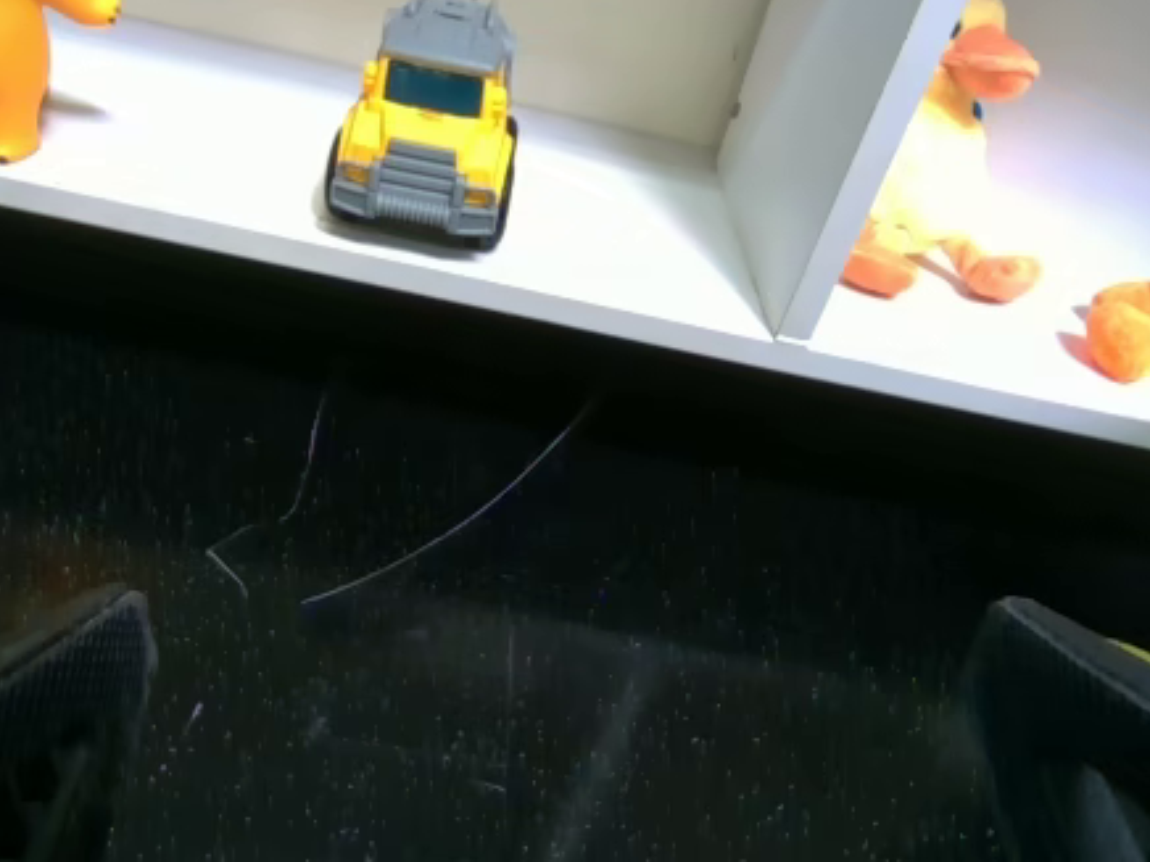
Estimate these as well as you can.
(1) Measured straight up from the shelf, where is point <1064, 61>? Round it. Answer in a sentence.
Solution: Its height is 3 inches.
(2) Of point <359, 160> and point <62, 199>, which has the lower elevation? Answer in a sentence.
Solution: Point <62, 199> is lower.
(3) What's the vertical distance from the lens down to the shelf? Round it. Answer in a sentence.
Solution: It's 6 inches up.
